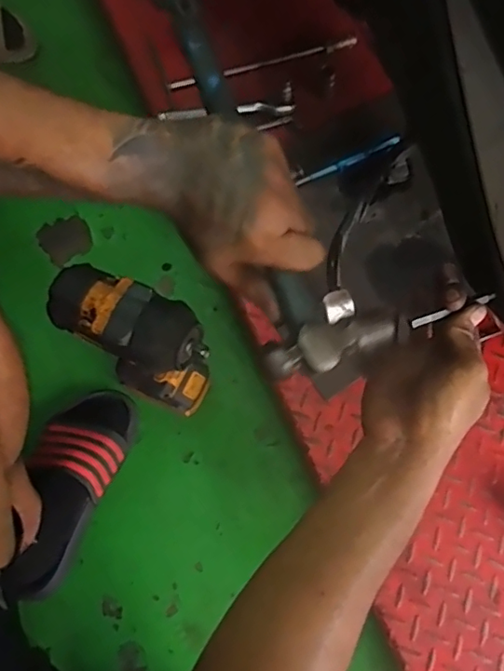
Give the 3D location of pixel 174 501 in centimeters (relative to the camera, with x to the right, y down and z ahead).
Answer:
(-10.6, 23.1, 75.7)

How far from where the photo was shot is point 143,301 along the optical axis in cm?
56.1

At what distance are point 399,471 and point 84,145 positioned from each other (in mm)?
285

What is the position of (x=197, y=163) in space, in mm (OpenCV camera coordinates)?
(-34, -110, 354)

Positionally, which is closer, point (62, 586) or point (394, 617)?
point (394, 617)

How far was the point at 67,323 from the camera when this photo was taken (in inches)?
22.81

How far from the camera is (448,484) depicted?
60.6 cm

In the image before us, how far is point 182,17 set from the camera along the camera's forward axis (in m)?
0.399

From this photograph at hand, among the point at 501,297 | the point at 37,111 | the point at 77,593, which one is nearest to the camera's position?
the point at 37,111

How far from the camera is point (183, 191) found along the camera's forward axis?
35.4cm

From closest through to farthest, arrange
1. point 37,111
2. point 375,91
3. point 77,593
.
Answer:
point 37,111 < point 77,593 < point 375,91

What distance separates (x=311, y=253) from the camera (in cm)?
36.7

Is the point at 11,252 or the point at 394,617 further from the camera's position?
the point at 11,252

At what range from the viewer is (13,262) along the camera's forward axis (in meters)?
0.910

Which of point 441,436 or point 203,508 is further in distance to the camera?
point 203,508

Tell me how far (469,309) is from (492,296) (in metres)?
0.027

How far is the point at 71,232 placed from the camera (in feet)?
2.990

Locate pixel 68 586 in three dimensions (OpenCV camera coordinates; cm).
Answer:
(-23.9, 33.0, 72.0)

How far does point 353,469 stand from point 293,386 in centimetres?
28.0

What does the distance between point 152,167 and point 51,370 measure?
50.9 centimetres

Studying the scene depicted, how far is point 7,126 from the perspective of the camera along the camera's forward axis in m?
0.327

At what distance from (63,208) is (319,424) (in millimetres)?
552

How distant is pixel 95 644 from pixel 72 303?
43.8 centimetres
